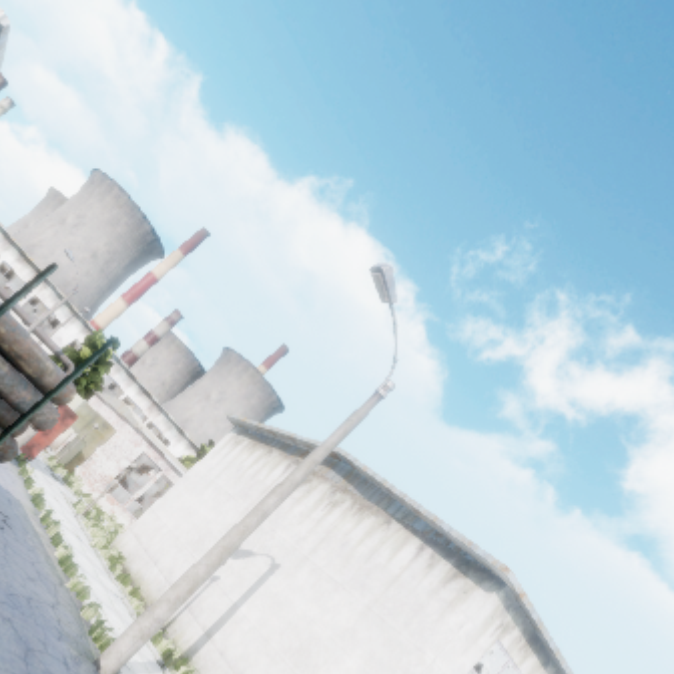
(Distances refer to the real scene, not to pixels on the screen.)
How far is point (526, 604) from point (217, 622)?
32.0 ft

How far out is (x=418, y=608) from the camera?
16.1 meters

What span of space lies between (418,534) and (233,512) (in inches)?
335

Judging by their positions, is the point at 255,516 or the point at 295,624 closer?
the point at 255,516

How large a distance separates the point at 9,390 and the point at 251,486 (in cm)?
1904

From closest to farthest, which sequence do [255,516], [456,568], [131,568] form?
1. [255,516]
2. [456,568]
3. [131,568]

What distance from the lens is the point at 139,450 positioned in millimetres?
36700

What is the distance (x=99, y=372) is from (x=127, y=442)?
15403mm

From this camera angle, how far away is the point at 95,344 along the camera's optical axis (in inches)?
1999

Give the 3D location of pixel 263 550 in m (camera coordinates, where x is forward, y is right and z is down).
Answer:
(21.08, -2.55, 7.44)

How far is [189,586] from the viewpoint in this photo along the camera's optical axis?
12707mm

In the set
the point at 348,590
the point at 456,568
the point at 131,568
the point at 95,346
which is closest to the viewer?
the point at 456,568

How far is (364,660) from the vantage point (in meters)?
15.5

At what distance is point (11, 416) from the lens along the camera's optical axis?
686 cm

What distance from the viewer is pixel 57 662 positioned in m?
10.4

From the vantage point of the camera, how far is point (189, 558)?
74.9ft

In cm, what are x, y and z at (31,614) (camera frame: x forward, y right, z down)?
(1140, -601, 543)

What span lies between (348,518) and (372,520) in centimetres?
98

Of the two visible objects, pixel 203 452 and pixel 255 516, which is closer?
pixel 255 516

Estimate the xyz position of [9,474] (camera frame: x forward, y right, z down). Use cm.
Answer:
(2183, -1185, 498)

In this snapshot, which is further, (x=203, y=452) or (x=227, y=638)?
(x=203, y=452)

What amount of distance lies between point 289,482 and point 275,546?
8191 millimetres

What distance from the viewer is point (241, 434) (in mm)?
28341
